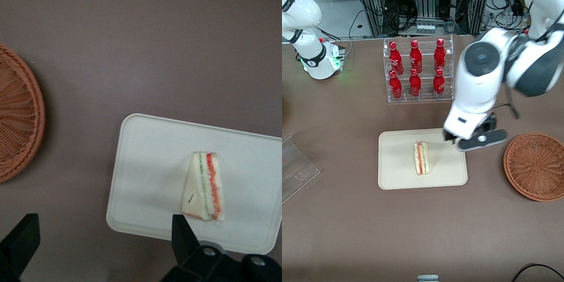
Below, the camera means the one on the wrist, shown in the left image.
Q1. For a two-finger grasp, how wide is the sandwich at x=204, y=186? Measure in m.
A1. Width-wise, the sandwich at x=204, y=186 comes in at 0.076 m.

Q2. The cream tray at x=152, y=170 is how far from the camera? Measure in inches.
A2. The distance from the camera to the cream tray at x=152, y=170 is 19.7 in.

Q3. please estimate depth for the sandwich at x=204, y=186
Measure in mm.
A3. The camera is separated from the sandwich at x=204, y=186 by 441 mm.

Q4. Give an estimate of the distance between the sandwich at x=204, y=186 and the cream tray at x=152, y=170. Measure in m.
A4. The segment joining the sandwich at x=204, y=186 and the cream tray at x=152, y=170 has a length of 0.113 m.

